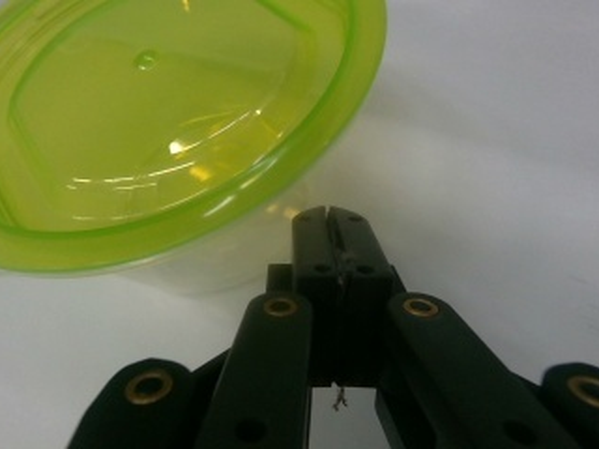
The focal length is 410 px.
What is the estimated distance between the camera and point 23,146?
0.546 feet

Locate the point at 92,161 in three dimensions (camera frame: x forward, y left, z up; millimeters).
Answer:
(158, 82, 25)

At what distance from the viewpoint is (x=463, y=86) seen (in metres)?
0.15

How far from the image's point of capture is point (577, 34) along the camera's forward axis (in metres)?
0.16

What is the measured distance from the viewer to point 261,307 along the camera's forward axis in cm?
7.3

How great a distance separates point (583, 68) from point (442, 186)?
0.240 ft

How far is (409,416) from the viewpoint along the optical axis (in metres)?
0.07

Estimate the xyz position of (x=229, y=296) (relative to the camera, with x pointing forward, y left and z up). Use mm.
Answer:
(112, 20, -20)

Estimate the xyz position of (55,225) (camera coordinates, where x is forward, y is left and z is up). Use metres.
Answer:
(0.141, 0.087, 0.000)

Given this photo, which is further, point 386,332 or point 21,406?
point 21,406

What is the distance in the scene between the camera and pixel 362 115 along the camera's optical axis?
0.502 ft

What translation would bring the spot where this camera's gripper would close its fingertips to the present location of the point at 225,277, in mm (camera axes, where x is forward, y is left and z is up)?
(4, 26, -9)

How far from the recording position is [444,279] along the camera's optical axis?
122 millimetres

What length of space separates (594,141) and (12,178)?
21.5 cm

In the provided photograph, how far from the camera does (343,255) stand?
0.08 m

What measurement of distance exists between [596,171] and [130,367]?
0.14 metres

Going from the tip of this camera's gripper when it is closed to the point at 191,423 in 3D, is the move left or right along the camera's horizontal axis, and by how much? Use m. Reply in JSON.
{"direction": "left", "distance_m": 0.020}

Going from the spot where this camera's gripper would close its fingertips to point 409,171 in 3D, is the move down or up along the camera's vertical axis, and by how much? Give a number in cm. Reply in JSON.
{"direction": "up", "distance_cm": 2.5}

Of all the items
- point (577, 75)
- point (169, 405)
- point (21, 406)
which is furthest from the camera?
point (577, 75)

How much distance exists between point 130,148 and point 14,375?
0.287ft

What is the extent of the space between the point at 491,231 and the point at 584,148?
4.5 cm

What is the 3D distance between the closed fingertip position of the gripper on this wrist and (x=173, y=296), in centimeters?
4.4

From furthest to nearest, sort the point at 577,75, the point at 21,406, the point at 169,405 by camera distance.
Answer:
1. the point at 577,75
2. the point at 21,406
3. the point at 169,405

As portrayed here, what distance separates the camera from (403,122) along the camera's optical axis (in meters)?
0.15

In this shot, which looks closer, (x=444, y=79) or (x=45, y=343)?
(x=45, y=343)

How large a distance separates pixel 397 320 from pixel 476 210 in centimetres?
7.6

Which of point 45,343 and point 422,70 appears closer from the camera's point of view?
point 45,343
